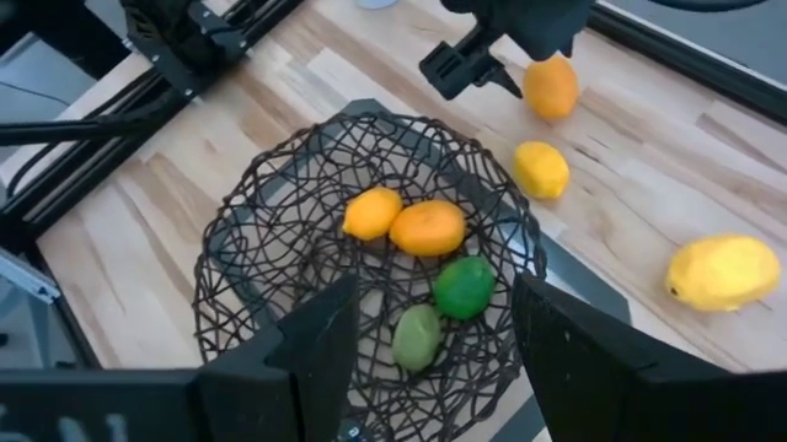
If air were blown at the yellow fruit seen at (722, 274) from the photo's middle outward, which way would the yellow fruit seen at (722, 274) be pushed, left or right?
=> Right.
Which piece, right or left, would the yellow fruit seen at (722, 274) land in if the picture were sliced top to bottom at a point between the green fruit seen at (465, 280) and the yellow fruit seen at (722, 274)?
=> Right.
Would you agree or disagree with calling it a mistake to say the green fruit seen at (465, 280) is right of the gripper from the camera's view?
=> Disagree.
